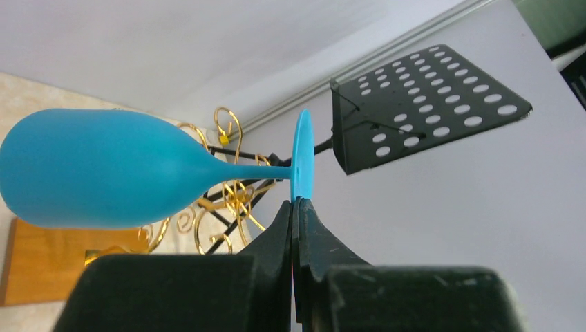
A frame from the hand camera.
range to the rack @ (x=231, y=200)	38.8 cm
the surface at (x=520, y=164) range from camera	72.4 cm
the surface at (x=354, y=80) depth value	76.2 cm
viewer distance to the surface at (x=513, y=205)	72.4 cm
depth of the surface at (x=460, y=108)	45.3 cm
